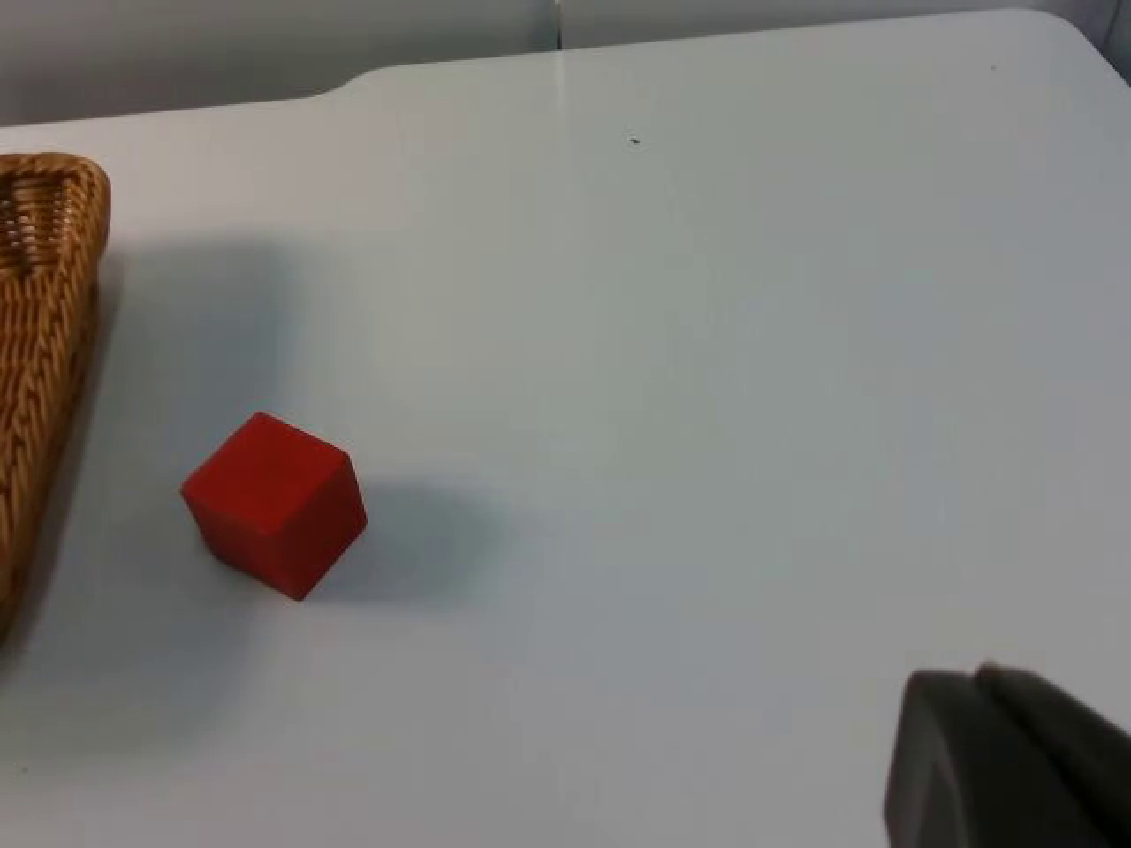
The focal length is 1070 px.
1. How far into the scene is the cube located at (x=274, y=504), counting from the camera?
about 43.2 cm
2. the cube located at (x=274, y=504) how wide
about 6.9 cm
